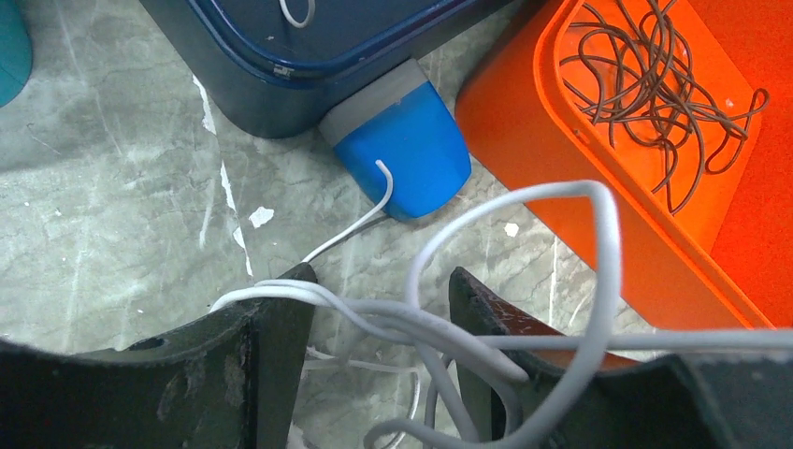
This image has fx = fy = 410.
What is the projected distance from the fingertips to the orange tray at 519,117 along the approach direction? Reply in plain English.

Along the tool axis, the orange tray at 519,117 sits beyond the tool tip by 0.044m.

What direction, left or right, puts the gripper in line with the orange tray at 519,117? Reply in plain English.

The orange tray at 519,117 is positioned to the gripper's right.

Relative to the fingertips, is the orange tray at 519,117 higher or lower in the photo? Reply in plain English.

In the photo, the orange tray at 519,117 appears higher than the fingertips.

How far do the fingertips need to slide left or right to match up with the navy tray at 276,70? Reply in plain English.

To be in line with the navy tray at 276,70, the fingertips should slide 0.023m left.

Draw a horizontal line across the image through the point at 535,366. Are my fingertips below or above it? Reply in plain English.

In the image, the fingertips are above the point at 535,366.

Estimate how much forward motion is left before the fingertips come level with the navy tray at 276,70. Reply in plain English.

The forward offset of the navy tray at 276,70 from the gripper's fingertips along the gripper's pointing direction is 0.010m.

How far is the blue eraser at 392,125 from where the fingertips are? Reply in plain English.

The distance from the fingertips to the blue eraser at 392,125 is 0.054m.

